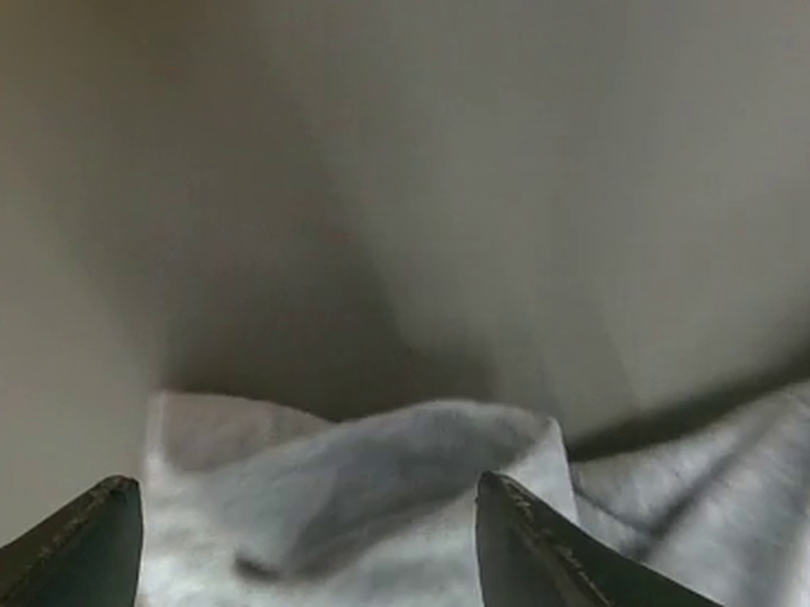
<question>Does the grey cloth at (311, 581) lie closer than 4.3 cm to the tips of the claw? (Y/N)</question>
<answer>N.</answer>
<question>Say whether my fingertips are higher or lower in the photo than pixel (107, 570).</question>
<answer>Higher.</answer>
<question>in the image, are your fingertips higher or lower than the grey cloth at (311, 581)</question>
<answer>Higher.</answer>
